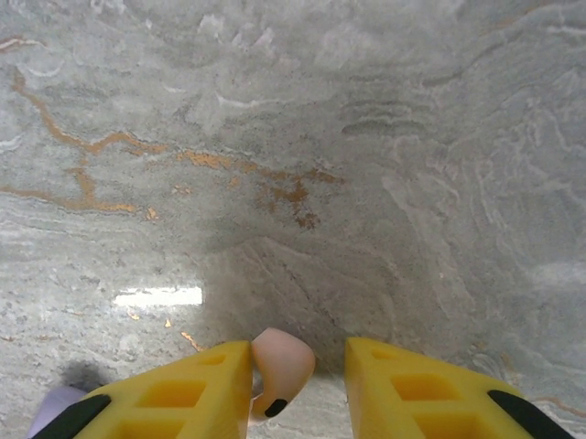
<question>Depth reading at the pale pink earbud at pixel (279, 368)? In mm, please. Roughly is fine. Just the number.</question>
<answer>88</answer>
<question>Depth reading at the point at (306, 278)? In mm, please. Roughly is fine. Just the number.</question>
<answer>89</answer>
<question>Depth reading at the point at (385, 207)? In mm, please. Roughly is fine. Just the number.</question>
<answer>82</answer>
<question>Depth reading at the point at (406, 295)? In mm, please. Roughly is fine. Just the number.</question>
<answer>88</answer>
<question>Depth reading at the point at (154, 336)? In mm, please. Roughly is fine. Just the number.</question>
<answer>97</answer>
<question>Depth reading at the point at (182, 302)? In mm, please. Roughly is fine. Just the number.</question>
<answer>93</answer>
